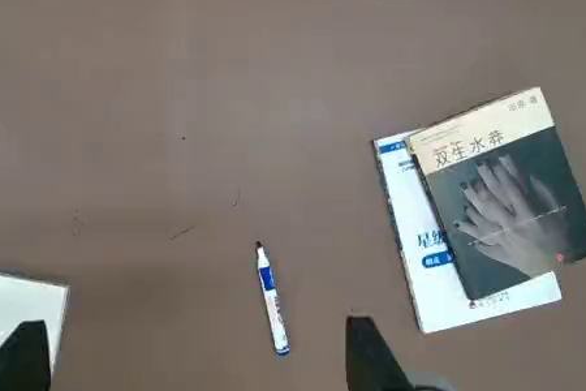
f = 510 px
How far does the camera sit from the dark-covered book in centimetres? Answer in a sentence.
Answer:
I'd say 58.5 cm.
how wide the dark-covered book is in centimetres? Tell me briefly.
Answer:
Just about 16.2 cm.
